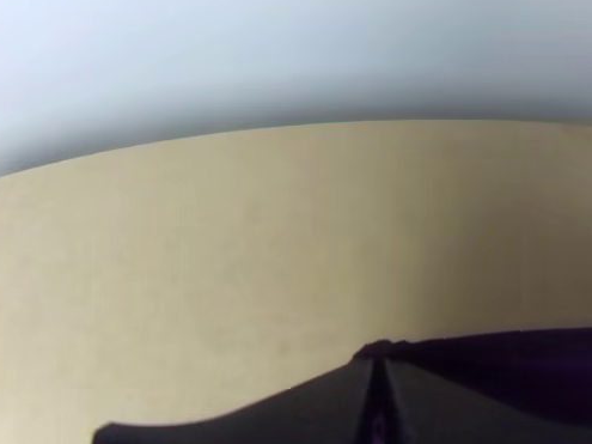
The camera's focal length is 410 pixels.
How big is the depth gap between the point at [352, 29] and the point at [129, 195]? Round it.
4 in.
Could you estimate how far the point at [591, 139] is from the camera? Round it.
12 in.
Distance of the point at [556, 29] relative to the point at [129, 195]? Round it.
16 in.
When you look at this picture and think about how far things are from the camera, which would you say is nearer, the point at [457, 328] or the point at [556, 29]?
The point at [457, 328].
what is distance of the point at [108, 283] to the camera
Round it.
8 in.
What's the distance from my viewpoint to the point at [431, 329]? Round it.
7 in.
